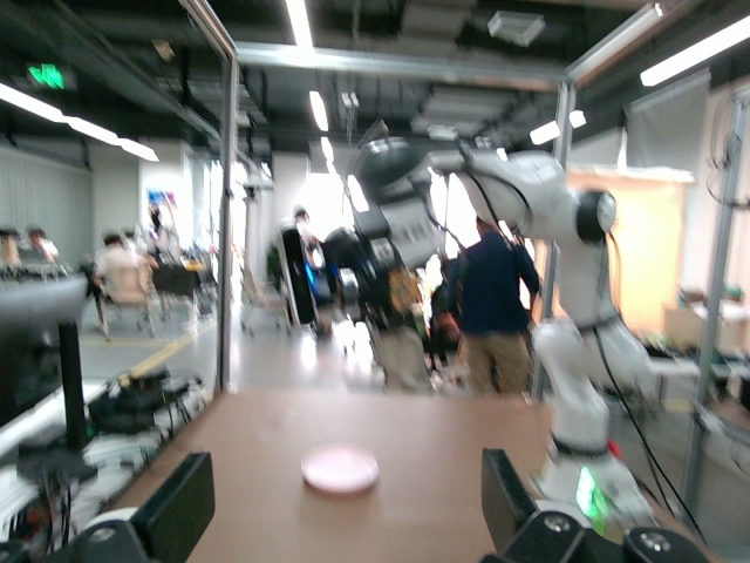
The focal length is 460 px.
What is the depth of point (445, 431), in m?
1.395
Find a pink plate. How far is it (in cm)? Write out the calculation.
Position in the image: (336, 469)
Edge pixels: (302, 469), (377, 469)
Size in the image = 377 - 302 = 75 px
Real size ≈ 18.3 cm
Distance = focal length · real size / size in the image = 460 · 18.3 / 75 = 112.2 cm
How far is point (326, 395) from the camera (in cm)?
165.2
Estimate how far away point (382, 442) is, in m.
1.295
